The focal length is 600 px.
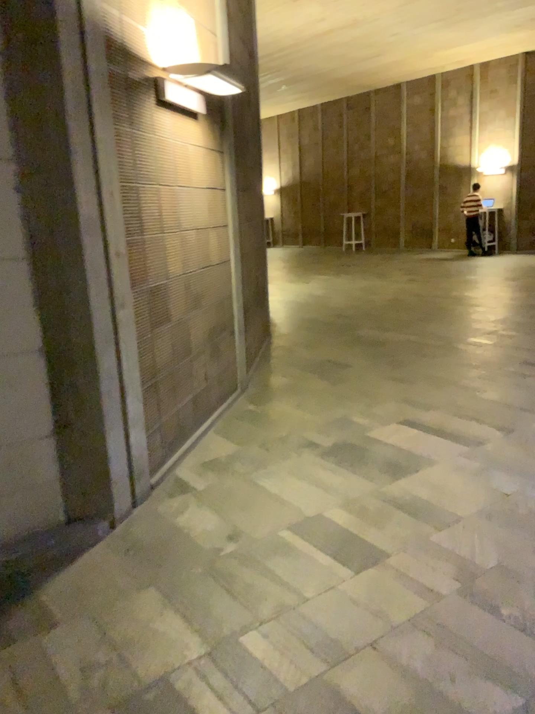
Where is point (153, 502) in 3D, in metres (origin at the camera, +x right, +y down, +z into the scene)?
(-0.57, 0.77, 3.01)

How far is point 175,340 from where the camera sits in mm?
3473

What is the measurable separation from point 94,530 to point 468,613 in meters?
1.61

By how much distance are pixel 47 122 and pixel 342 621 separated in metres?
2.19

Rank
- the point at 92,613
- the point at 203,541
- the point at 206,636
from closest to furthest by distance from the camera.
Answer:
the point at 206,636
the point at 92,613
the point at 203,541

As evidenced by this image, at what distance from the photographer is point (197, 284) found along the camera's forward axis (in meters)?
3.85

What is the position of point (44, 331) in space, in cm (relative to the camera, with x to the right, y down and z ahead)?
(-96, -7, 257)

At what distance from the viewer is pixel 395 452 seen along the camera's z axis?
3.49 metres

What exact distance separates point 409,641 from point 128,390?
169 centimetres

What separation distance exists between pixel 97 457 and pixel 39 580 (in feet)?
1.79

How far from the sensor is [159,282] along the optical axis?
3229 mm

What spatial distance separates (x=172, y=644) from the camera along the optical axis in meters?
2.00

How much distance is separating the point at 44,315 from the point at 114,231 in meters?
0.50

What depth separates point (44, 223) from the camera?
8.03 ft

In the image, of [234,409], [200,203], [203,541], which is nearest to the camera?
[203,541]

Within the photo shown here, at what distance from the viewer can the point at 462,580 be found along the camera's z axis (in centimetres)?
227

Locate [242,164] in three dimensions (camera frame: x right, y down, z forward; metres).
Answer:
(-0.19, -1.50, 4.85)

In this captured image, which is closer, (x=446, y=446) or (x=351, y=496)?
(x=351, y=496)

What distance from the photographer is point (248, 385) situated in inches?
193

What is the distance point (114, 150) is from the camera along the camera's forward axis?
275 centimetres

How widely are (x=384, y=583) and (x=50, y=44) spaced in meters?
2.46

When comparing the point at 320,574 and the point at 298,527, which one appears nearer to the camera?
the point at 320,574

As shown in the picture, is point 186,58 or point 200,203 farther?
point 200,203
